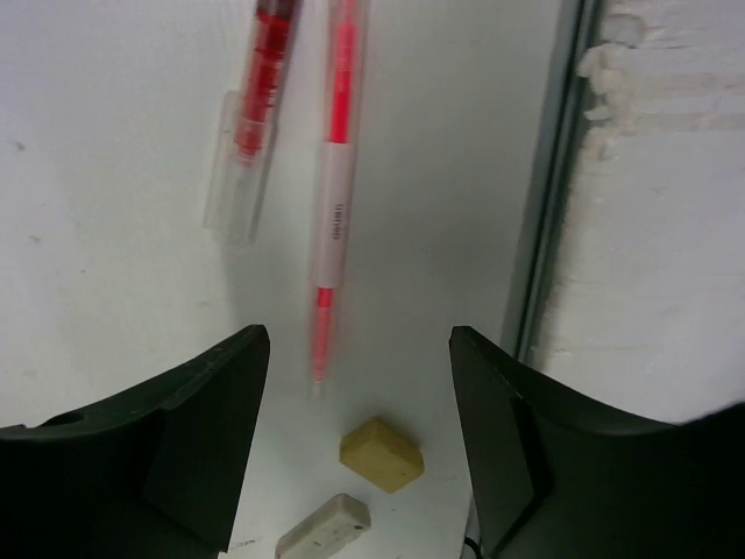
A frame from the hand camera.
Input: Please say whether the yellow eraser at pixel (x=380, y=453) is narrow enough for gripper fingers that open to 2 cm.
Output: no
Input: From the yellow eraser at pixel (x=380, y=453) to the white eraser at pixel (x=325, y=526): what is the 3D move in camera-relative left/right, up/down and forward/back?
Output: left 2.7 cm / down 4.8 cm / forward 3.1 cm
